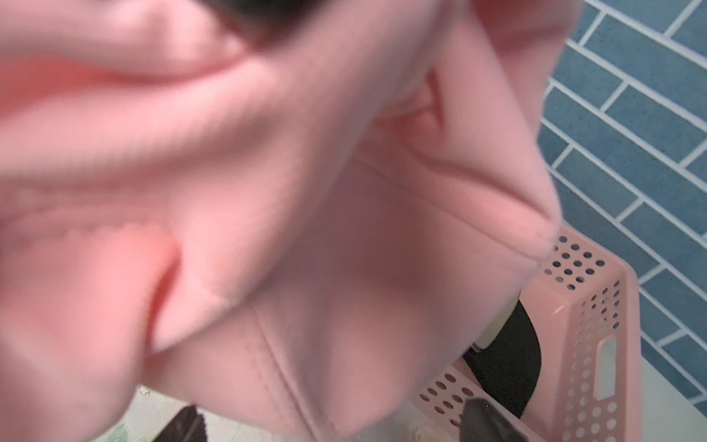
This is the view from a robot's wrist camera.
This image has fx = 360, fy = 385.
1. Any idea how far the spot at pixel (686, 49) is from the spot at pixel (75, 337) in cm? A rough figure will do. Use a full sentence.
Measured in 3D, the distance from the spot at pixel (686, 49) to the spot at pixel (75, 337) is 52 cm.
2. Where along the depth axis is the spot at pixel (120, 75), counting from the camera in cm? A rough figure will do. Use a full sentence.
Measured from the camera, the spot at pixel (120, 75) is 5 cm away.
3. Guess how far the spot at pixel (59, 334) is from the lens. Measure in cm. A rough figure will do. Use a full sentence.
Looking through the camera, the spot at pixel (59, 334) is about 7 cm away.
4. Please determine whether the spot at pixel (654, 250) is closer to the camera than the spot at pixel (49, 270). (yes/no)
no
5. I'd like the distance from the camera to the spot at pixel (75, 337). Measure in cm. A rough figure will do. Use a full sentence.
The spot at pixel (75, 337) appears at a camera distance of 7 cm.
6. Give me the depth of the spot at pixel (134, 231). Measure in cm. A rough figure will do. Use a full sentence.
The distance from the camera to the spot at pixel (134, 231) is 6 cm.
